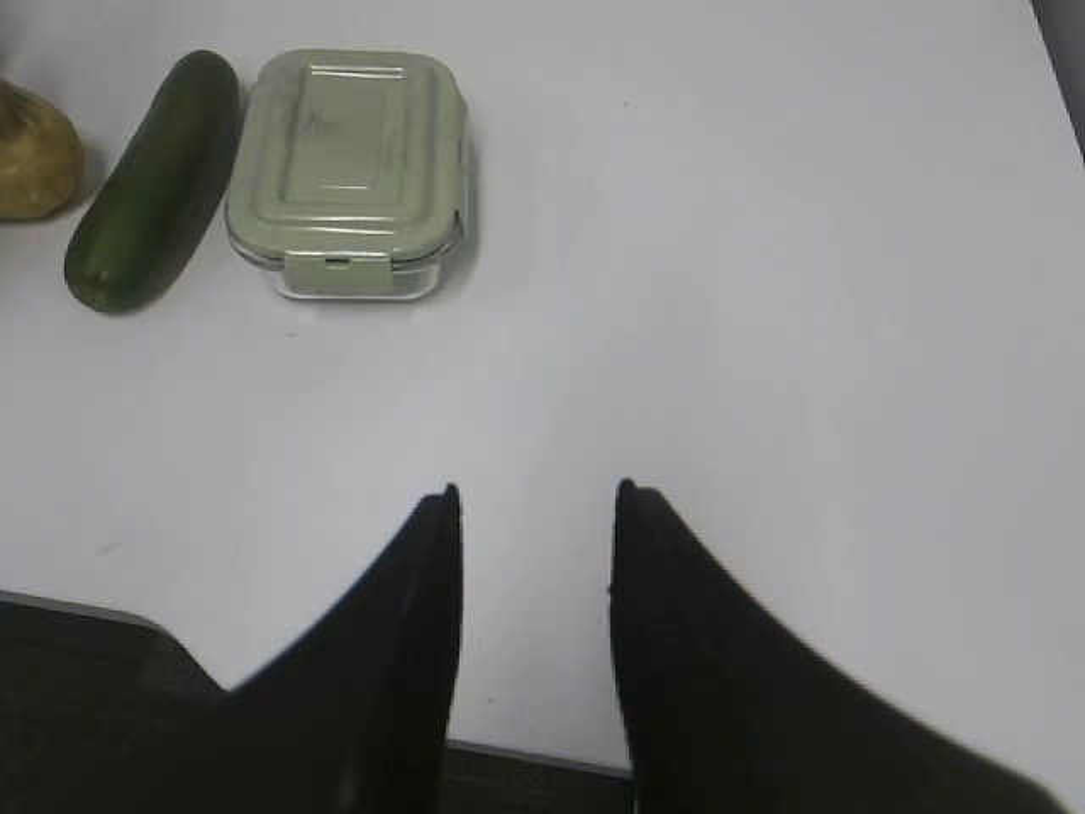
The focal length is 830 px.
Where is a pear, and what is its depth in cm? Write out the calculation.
Location: (34, 153)
Opposite edges: (43, 99), (43, 219)
Size in the image = 219 − 99 = 120 px
Actual size ≈ 5.8 cm
Distance = focal length × actual size / size in the image = 830 × 5.8 / 120 = 40.1 cm
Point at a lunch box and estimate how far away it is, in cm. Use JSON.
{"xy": [346, 168], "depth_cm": 38.0}
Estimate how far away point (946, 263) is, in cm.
45.5
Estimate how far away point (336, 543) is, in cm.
34.2
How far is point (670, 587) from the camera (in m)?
0.090
